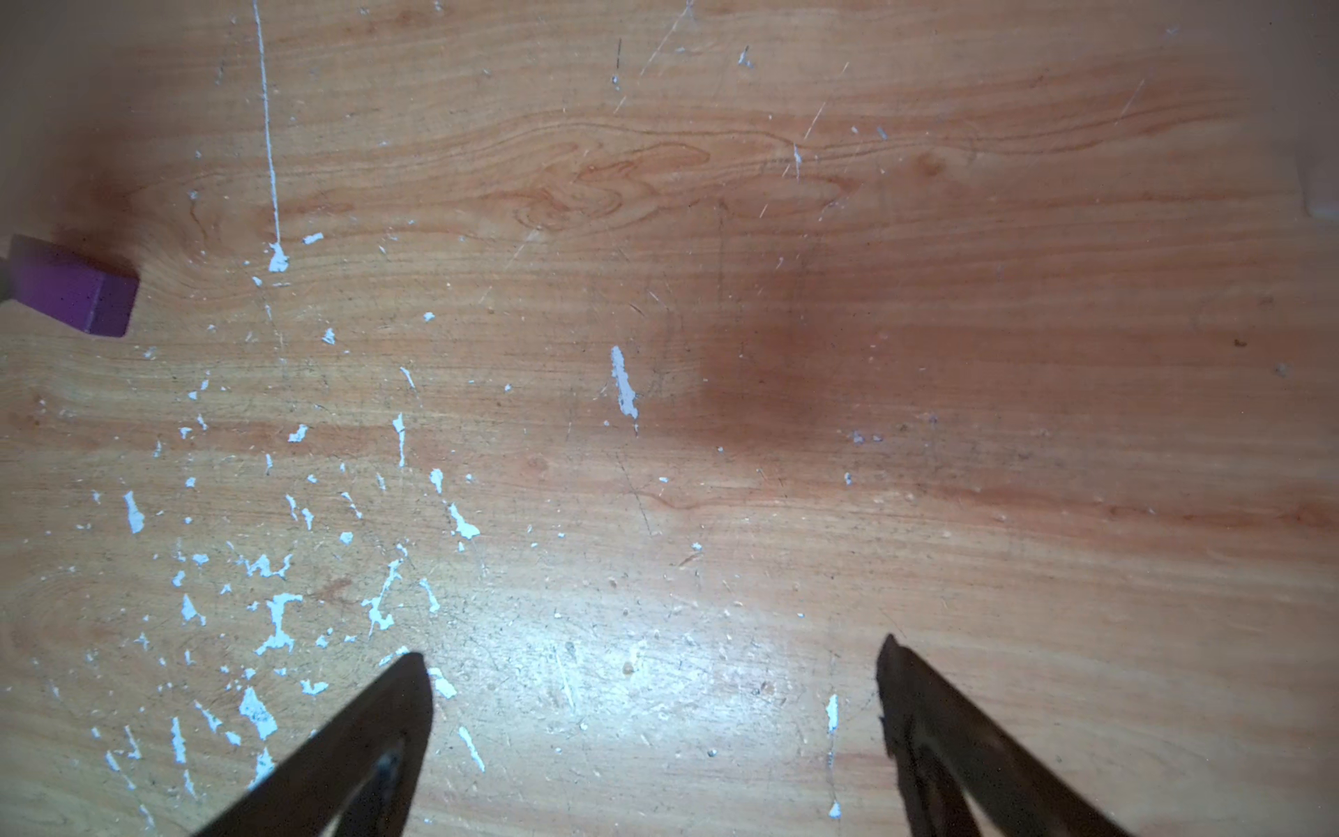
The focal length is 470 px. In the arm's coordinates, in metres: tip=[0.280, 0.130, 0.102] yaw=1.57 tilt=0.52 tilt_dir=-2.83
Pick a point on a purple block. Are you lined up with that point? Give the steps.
Purple block: at (100, 298)
Spot straight below the gripper: (698, 555)
Error right in the image: about -0.291 m
Error up in the image: about 0.104 m
Image right, in the arm's axes = (cos(yaw), sin(yaw)) = (cos(1.57), sin(1.57)) = (0.001, 1.000)
Image up, in the arm's axes = (-sin(yaw), cos(yaw)) = (-1.000, 0.001)
Move = error right * image right + error up * image up = -0.291 * (0.001, 1.000) + 0.104 * (-1.000, 0.001) = (-0.104, -0.291) m
Target = tip + move = (0.280, 0.130) + (-0.104, -0.291) = (0.176, -0.161) m
Length of the move = sqrt((-0.104)^2 + (-0.291)^2) = 0.309 m
Lined up (within 0.02 m)? 0.309 >= 0.02, so no
